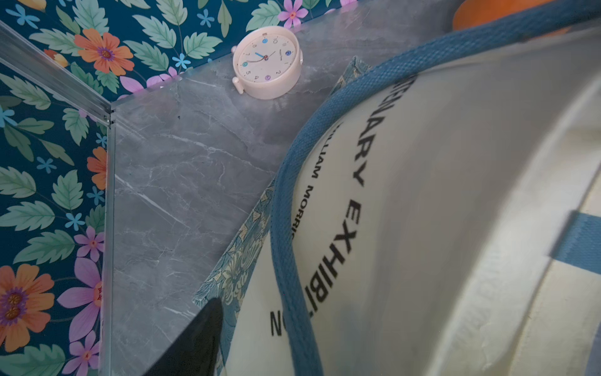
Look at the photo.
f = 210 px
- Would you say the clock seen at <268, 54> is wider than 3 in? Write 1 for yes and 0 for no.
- 1
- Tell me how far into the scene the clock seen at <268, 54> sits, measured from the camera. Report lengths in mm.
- I'd say 387 mm.
